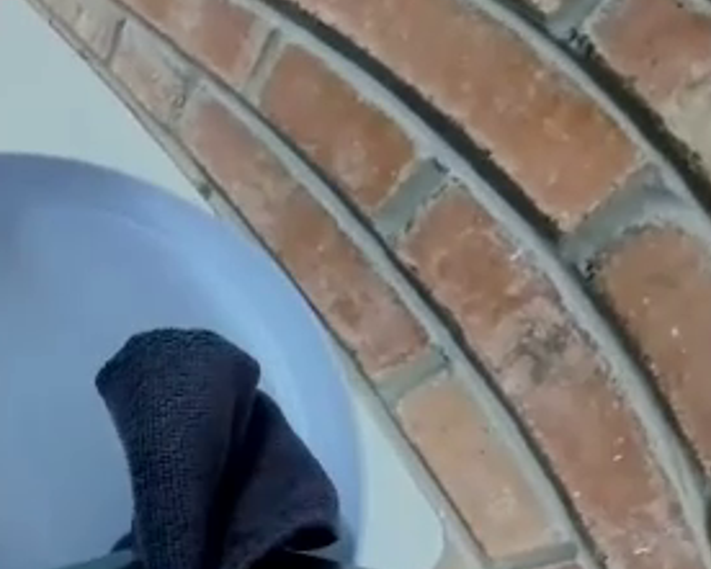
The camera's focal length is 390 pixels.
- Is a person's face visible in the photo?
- No
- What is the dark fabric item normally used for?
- Wiping or drying things
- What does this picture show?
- A bunched dark cloth lies over a round blue plate-like object on a pale surface, next to reddish-brown bricks with grey mortar.
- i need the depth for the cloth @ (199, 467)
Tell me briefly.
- Its depth is about 8.0 centimetres.
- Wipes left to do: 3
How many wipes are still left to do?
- 3 wipes
